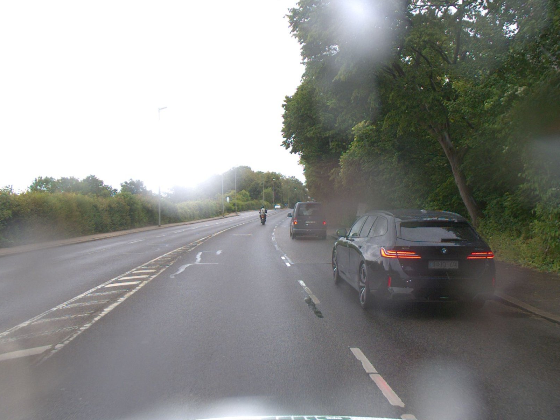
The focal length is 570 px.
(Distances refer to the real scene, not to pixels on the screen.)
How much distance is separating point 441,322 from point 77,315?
16.4 ft

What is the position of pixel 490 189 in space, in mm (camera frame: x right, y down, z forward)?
(6998, -658, 18796)

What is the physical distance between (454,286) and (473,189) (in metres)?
12.7

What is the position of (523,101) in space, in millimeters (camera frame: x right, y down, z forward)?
(4709, -2009, 10967)

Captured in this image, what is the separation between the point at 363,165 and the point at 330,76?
10.0 m

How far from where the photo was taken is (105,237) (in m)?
32.6

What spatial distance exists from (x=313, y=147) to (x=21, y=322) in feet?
133

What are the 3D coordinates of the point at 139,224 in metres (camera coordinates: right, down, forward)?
(-11.98, 1.20, 48.13)

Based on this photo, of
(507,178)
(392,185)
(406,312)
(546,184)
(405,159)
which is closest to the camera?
(406,312)

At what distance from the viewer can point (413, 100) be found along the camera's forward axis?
17.2 metres

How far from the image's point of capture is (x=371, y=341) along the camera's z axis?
24.6 feet

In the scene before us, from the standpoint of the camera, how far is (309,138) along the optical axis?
49.5m

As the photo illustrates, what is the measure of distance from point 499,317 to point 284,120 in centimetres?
4096

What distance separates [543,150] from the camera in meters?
12.3

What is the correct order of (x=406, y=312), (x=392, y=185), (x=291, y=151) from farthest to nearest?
(x=291, y=151)
(x=392, y=185)
(x=406, y=312)

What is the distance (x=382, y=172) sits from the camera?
2721cm

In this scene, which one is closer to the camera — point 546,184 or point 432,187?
point 546,184

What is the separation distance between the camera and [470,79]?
14.9 meters

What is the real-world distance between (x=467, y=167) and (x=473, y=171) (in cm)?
26

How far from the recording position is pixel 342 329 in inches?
288

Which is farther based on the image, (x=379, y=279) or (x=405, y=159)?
(x=405, y=159)

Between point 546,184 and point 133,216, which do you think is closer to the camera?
point 546,184

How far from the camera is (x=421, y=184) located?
2336 centimetres
